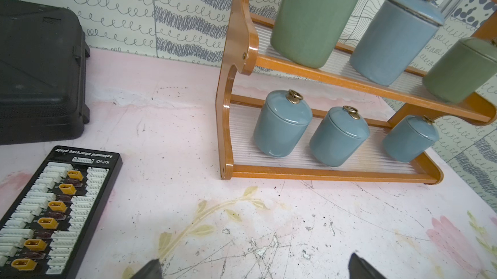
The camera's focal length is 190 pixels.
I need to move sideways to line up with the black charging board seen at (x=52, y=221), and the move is 18.9 cm to the left.
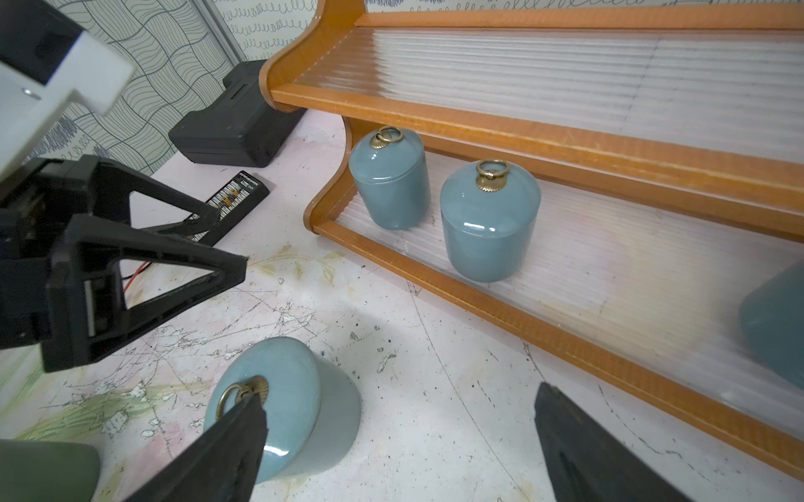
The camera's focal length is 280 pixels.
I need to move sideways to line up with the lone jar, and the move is 7.1 cm to the left.
